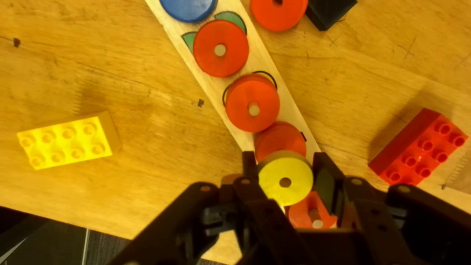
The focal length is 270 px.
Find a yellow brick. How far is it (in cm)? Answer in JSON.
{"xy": [68, 141], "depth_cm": 20.1}
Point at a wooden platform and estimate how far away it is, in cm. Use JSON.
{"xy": [206, 79], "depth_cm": 19.6}
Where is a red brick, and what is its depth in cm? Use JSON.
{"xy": [419, 147], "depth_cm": 20.2}
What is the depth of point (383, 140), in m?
0.22
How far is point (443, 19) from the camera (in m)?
0.19
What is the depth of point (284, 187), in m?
0.16
